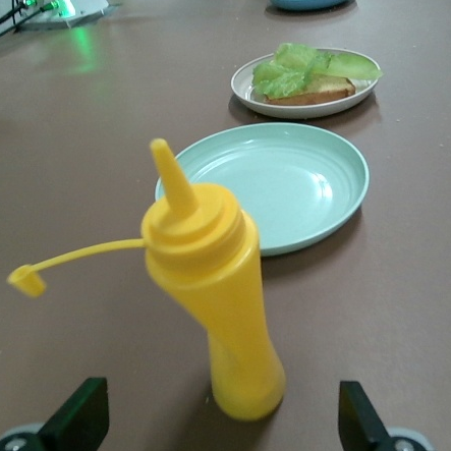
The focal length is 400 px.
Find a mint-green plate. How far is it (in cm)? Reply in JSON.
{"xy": [296, 177], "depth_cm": 39.4}
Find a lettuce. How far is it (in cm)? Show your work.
Location: (283, 75)
Edges: (253, 76), (358, 56)
Apparent size = √((358 − 253)² + (76 − 56)²) = 107 px
Real size ≈ 15.0 cm
Depth = focal length × real size ÷ apparent size = 400 × 15.0 ÷ 107 = 56.1 cm
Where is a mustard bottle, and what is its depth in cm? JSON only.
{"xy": [202, 240], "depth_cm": 13.6}
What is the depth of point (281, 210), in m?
0.361
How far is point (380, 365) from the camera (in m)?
0.248
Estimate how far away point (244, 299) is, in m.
0.162
